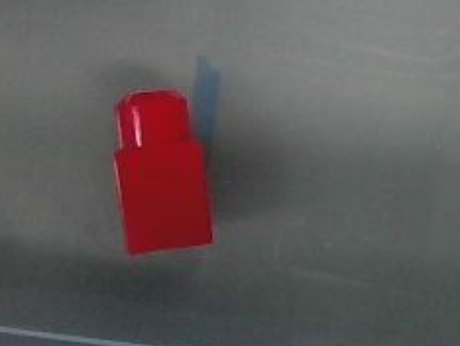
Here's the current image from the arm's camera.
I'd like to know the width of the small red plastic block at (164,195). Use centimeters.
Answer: 3.0 centimeters
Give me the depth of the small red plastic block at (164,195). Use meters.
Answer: 0.323 meters
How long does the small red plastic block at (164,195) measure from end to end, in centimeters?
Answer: 5.7 centimeters
